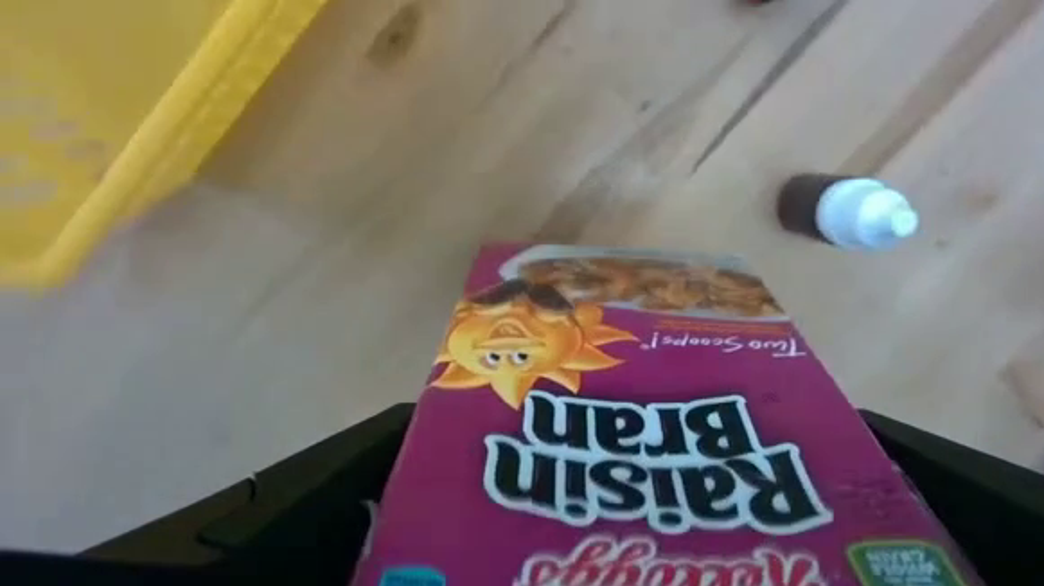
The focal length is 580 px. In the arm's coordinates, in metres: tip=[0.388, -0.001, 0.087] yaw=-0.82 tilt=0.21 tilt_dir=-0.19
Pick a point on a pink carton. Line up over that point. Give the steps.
Pink carton: pixel (649, 495)
Spot straight below the gripper: (633, 430)
Error right in the image ≈ -0.006 m (as if seen from straight overhead; perspective puts the point's pixel right of the landing spot)
Error up in the image ≈ 0.004 m
Image right, in the arm's axes = (cos(yaw), sin(yaw)) = (cos(-0.82), sin(-0.82)) = (0.682, -0.731)
Image up, in the arm's axes = (-sin(yaw), cos(yaw)) = (0.731, 0.682)
Move = error right × image right + error up × image up = -0.006 × (0.682, -0.731) + 0.004 × (0.731, 0.682) = (-0.001, 0.007) m
Goal = tip + move = (0.388, -0.001) + (-0.001, 0.007) = (0.387, 0.006) m
Length of the move = √((-0.001)² + 0.007²) = 0.007 m
Already lined up (within 0.02 m)? 0.007 < 0.02, so yes
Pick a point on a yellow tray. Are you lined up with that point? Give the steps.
Yellow tray: pixel (133, 74)
Spot straight below the gripper: (633, 430)
Error right in the image ≈ -0.111 m
Error up in the image ≈ 0.073 m
Image right, in the arm's axes = (cos(yaw), sin(yaw)) = (cos(-0.82), sin(-0.82)) = (0.682, -0.731)
Image up, in the arm's axes = (-sin(yaw), cos(yaw)) = (0.731, 0.682)
Move = error right × image right + error up × image up = -0.111 × (0.682, -0.731) + 0.073 × (0.731, 0.682) = (-0.022, 0.131) m
Goal = tip + move = (0.388, -0.001) + (-0.022, 0.131) = (0.366, 0.130) m
Length of the move = √((-0.022)² + 0.131²) = 0.133 m
Lined up (within 0.02 m)? 0.133 ≥ 0.02, so no
